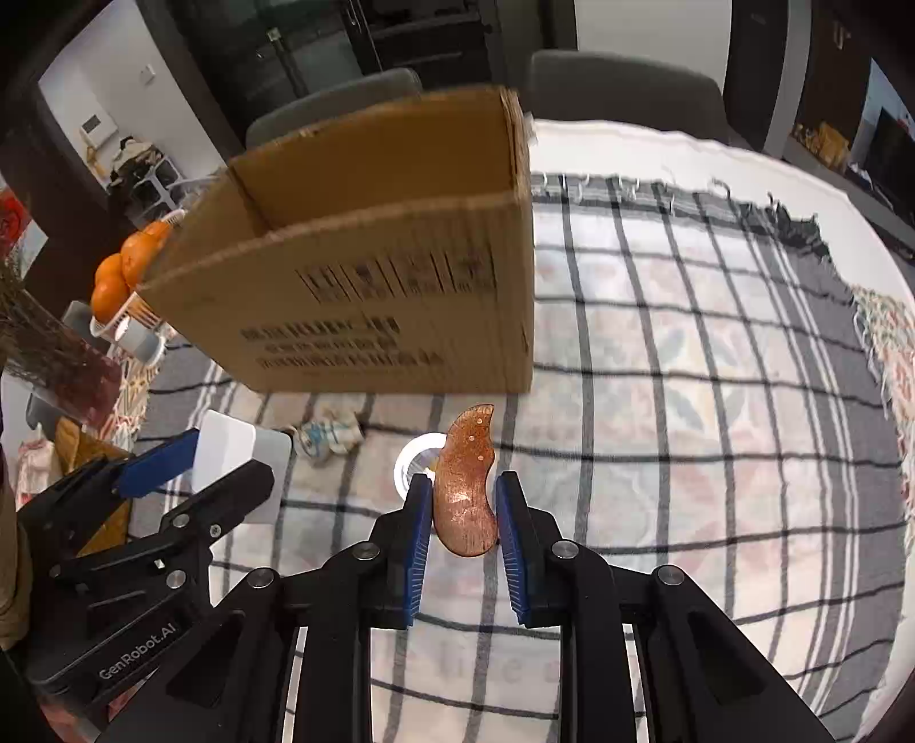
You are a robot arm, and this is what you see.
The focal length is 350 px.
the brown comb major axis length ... 5.1 cm
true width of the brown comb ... 1.8 cm
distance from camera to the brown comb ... 11.3 cm
